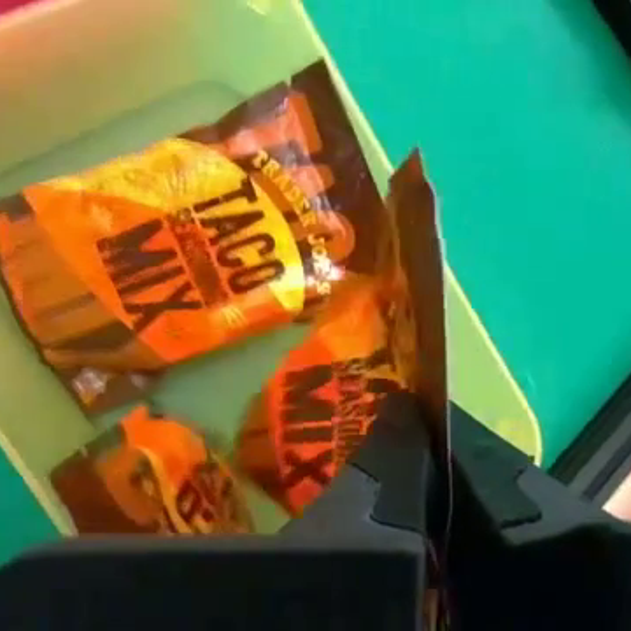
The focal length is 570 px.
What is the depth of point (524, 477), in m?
0.070
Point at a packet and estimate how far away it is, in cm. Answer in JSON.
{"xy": [111, 255], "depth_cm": 17.8}
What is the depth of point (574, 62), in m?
0.284
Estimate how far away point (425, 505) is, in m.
0.065
